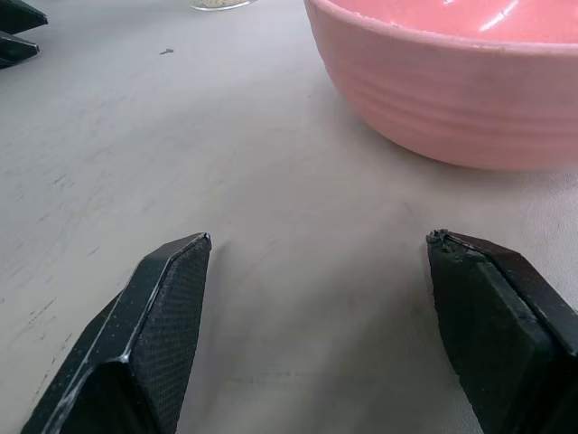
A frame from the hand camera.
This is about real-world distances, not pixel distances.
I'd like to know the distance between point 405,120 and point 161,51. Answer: approx 183 mm
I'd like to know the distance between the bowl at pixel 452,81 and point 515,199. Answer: approx 57 mm
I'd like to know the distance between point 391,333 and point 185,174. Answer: approx 98 mm
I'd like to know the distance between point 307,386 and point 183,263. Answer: approx 42 mm
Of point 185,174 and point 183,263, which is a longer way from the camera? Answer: That would be point 185,174.
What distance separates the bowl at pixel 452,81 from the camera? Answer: It's roughly 79 mm from the lens.
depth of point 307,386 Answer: Looks like 86 mm.
